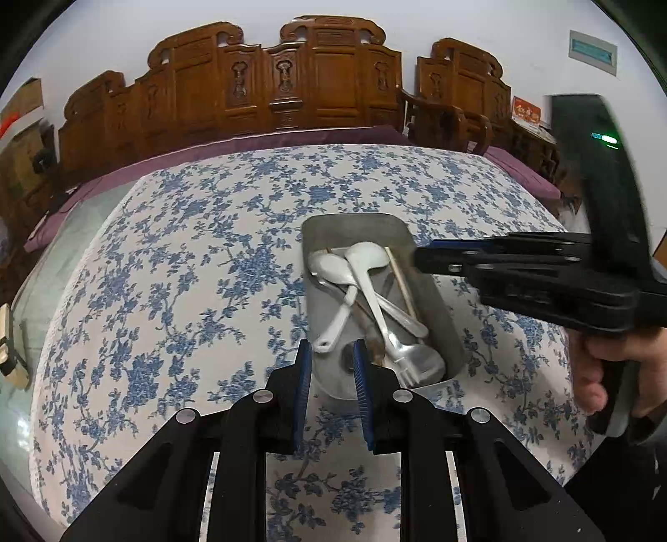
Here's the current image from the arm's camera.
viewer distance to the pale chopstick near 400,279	29.5 cm.
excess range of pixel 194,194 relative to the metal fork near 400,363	21.6 cm.
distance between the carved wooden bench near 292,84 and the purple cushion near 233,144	42.6 cm.
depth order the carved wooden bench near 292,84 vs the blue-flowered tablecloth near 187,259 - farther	The carved wooden bench.
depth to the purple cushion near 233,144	94.9 cm.
